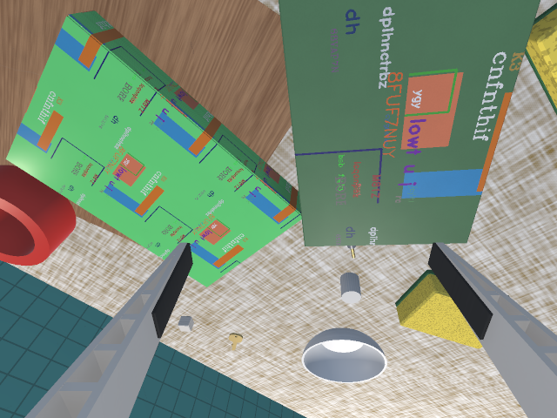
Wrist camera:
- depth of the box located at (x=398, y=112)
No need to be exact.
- 19 centimeters
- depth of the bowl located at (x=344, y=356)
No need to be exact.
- 49 centimeters
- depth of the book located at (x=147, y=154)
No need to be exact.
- 28 centimeters
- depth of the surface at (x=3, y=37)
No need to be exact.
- 26 centimeters
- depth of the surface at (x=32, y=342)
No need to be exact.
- 58 centimeters
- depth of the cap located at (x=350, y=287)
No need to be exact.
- 37 centimeters
